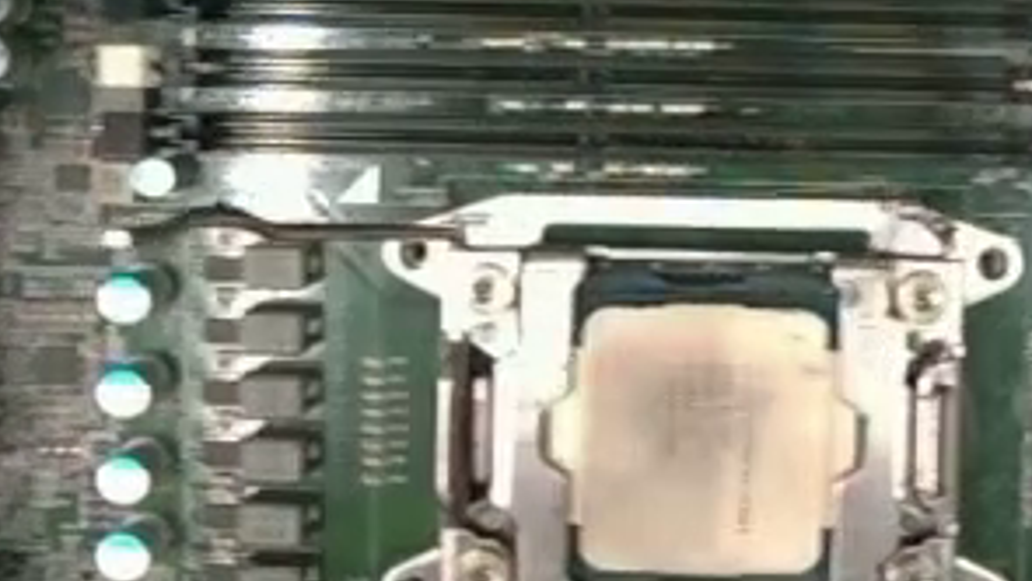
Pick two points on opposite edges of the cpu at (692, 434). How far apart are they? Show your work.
True span ≈ 5.1 cm
Edges: (543, 434), (858, 434)
Span in pixels = 858 - 543 = 315 px
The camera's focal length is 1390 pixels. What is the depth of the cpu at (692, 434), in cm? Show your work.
Depth = focal length * true span / span in pixels = 1390 * 5.1 / 315 = 22.5 cm
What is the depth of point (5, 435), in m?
0.23
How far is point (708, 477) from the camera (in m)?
0.22
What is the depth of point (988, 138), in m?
0.23
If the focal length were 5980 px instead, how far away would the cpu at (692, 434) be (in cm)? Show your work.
Depth = focal length * true span / span in pixels = 5980 * 5.1 / 315 = 96.8 cm
